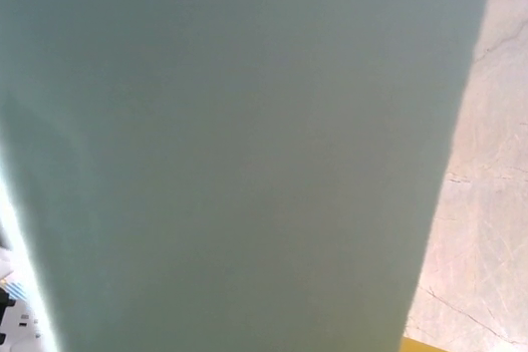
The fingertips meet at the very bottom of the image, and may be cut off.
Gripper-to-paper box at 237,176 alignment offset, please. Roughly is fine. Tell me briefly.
You'd go 3 mm left and 53 mm up.
